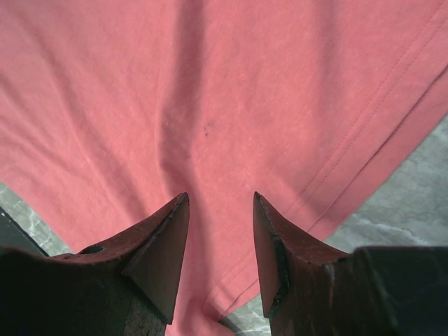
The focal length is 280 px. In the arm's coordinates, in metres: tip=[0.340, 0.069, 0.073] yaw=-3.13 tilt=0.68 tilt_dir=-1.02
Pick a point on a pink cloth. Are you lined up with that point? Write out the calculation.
Pink cloth: at (137, 103)
Where the gripper would land if it went straight down: (254, 169)
Offset right in the image: about -0.101 m
Offset up in the image: about 0.044 m
Image right, in the arm's axes = (cos(yaw), sin(yaw)) = (cos(-3.13), sin(-3.13)) = (-1.000, -0.012)
Image up, in the arm's axes = (-sin(yaw), cos(yaw)) = (0.012, -1.000)
Move = offset right * image right + offset up * image up = -0.101 * (-1.000, -0.012) + 0.044 * (0.012, -1.000) = (0.102, -0.043) m
New position = tip + move = (0.340, 0.069) + (0.102, -0.043) = (0.442, 0.026) m
Distance to move = sqrt(0.102^2 + (-0.043)^2) = 0.111 m
Lined up (within 0.02 m)? 0.111 >= 0.02, so no
